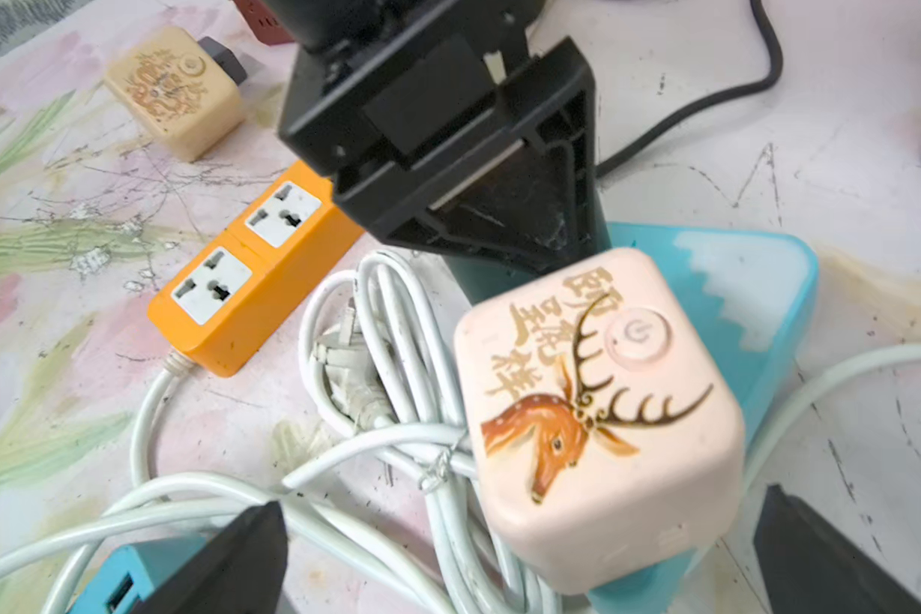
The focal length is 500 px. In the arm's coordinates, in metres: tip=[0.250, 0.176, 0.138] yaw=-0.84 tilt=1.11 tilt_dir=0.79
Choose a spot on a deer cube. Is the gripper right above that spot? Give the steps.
Deer cube: at (605, 417)
Going straight down, the gripper lands at: (518, 528)
Error right in the picture ≈ 0.019 m
Error up in the picture ≈ 0.018 m
Picture right, in the arm's axes = (cos(yaw), sin(yaw)) = (cos(-0.84), sin(-0.84)) = (0.667, -0.745)
Picture up, in the arm's axes = (-sin(yaw), cos(yaw)) = (0.745, 0.667)
Move = error right * picture right + error up * picture up = 0.019 * (0.667, -0.745) + 0.018 * (0.745, 0.667) = (0.026, -0.002) m
New position = tip + move = (0.250, 0.176) + (0.026, -0.002) = (0.276, 0.174) m
Distance to move = sqrt(0.026^2 + (-0.002)^2) = 0.026 m
Lined up (within 0.02 m)? 0.026 >= 0.02, so no
